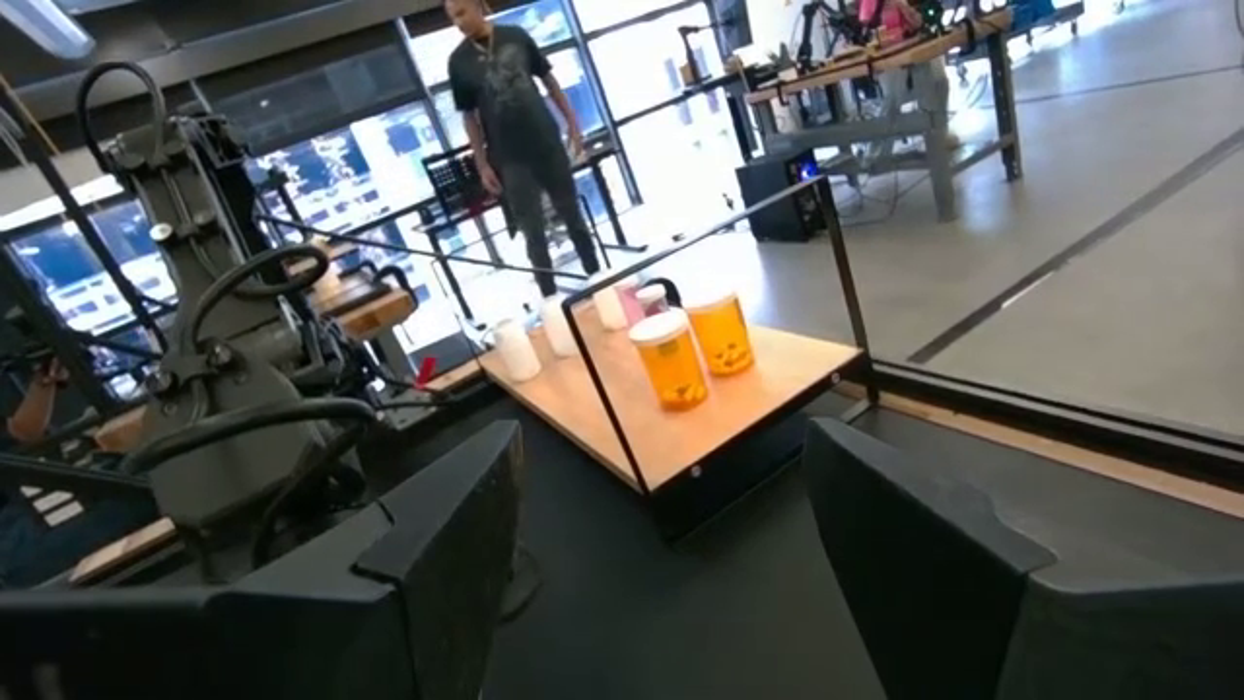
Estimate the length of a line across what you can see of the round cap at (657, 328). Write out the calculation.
Real size ~ 4.6 cm
Edge pixels: (630, 338), (687, 319)
Size in the image = sqrt((687 - 630)**2 + (338 - 319)**2) = 60 px
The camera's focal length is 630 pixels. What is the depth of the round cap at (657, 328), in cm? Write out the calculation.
Distance from the camera = focal length * real size / size in the image = 630 * 4.6 / 60 = 48.3 cm
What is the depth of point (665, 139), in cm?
426.0
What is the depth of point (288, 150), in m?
3.710
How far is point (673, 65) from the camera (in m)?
4.349
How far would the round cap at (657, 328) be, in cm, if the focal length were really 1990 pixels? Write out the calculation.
Distance from the camera = focal length * real size / size in the image = 1990 * 4.6 / 60 = 152.6 cm
